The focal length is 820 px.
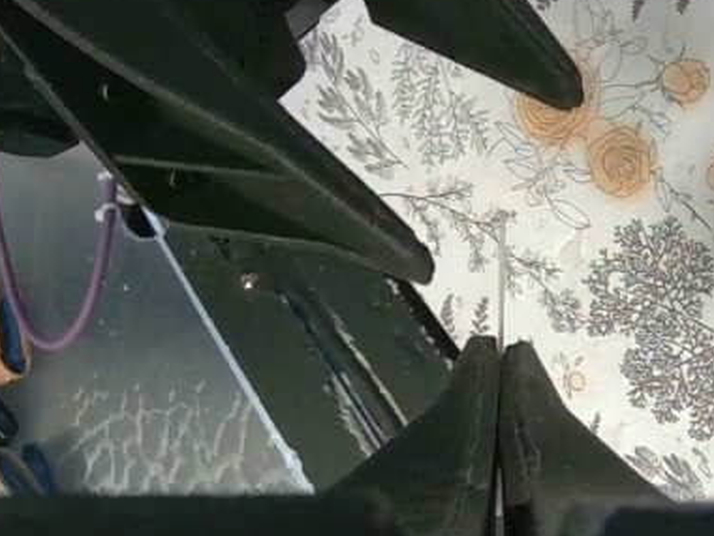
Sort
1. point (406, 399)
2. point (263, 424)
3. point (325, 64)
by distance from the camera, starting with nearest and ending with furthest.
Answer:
point (406, 399)
point (325, 64)
point (263, 424)

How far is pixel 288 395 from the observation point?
0.450 m

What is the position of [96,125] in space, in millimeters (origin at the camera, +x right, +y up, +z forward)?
(-57, 32, 195)

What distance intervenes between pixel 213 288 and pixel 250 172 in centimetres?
31.8

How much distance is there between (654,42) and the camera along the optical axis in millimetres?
289

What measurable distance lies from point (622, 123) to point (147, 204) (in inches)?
7.10

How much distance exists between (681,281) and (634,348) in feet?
0.109

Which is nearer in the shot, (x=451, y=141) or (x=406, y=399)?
(x=451, y=141)

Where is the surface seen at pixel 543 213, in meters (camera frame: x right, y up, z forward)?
(0.078, 0.023, 0.330)

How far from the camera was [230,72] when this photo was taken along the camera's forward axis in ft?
0.557

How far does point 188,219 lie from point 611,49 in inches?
7.10

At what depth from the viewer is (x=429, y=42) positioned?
0.716 feet

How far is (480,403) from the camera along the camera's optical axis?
104mm

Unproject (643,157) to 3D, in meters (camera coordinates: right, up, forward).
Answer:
(0.109, 0.042, 0.295)

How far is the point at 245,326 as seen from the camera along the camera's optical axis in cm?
47.4

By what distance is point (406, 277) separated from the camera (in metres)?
0.182

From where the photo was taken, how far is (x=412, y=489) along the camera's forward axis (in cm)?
7.8

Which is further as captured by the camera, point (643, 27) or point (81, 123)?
point (643, 27)

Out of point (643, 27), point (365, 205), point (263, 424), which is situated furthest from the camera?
point (263, 424)

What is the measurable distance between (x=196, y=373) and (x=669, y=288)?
0.311 metres

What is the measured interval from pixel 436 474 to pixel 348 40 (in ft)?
1.154

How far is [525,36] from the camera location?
0.187 m

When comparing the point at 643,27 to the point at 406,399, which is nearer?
the point at 643,27
